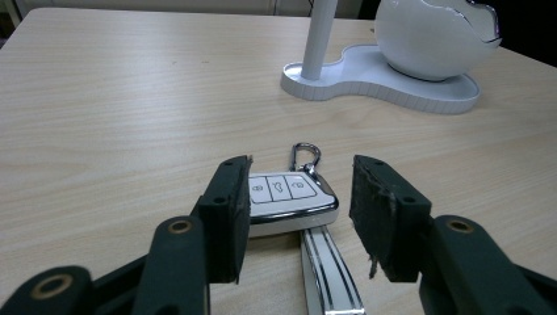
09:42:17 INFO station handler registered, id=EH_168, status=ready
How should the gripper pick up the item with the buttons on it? Grip its sides gently, avoiding the buttons.
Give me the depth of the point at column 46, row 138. It's about 18.8 centimetres away.
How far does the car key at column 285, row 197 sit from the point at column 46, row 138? Around 16.6 centimetres, point to point.
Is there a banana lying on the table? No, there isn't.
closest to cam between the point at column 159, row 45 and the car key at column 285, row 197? That's the car key at column 285, row 197.
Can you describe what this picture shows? A black two-fingered gripper reaches toward a white and silver car key fob on a light wooden table, with a white rounded object on a wavy-edged base behind it.
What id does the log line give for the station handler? The id in the log line is EH_168.
